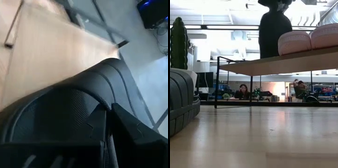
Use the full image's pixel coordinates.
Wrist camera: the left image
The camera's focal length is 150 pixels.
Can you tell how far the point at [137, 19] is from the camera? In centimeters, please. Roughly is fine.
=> 249 centimeters
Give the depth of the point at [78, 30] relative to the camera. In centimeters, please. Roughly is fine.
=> 28 centimeters
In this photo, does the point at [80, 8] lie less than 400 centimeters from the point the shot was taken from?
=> yes
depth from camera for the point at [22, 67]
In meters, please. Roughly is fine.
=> 0.20 meters
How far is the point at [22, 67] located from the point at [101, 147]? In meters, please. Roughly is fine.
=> 0.19 meters
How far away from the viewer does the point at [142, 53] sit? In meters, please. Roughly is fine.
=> 2.31 meters
